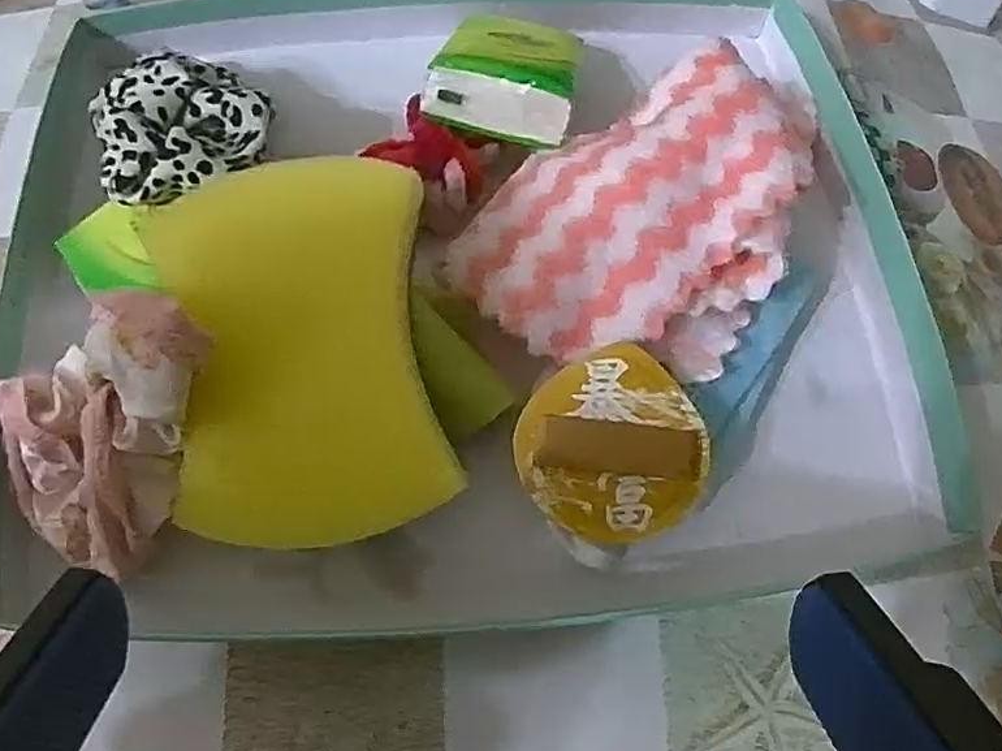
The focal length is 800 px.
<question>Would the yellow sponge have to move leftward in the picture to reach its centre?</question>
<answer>no</answer>
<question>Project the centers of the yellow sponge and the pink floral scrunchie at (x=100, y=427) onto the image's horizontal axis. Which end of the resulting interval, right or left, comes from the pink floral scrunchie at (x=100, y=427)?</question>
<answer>left</answer>
